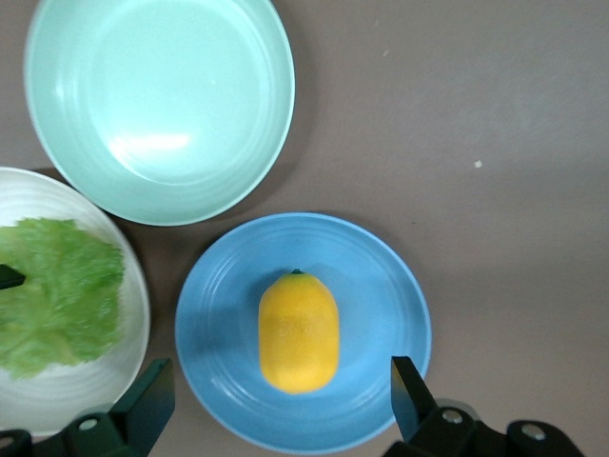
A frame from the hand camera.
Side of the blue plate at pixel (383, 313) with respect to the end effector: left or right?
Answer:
right
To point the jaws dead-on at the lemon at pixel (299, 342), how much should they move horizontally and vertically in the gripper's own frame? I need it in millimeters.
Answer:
right by 7 millimeters / down by 22 millimeters
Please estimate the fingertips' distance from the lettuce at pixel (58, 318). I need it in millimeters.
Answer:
209 millimeters
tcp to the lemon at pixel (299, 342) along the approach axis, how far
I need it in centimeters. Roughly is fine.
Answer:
7 centimeters
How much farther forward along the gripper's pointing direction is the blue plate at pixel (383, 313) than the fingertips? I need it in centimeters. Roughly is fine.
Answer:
12 centimeters
